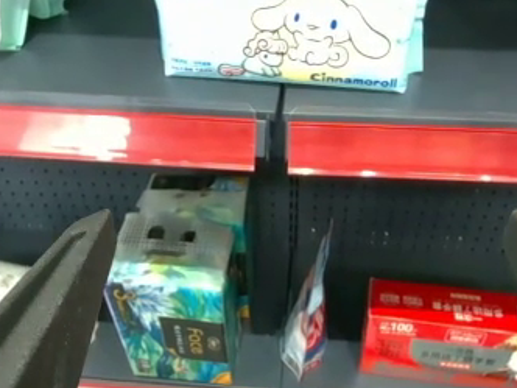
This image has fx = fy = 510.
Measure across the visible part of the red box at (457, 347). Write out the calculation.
True span: about 12.9 cm
Edges: (453, 383), (464, 288)
Span in pixels = sqrt((464 - 453)^2 + (383 - 288)^2) = 96 px
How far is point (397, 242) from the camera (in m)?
0.814
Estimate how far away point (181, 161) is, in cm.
39.6
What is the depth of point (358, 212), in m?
0.783
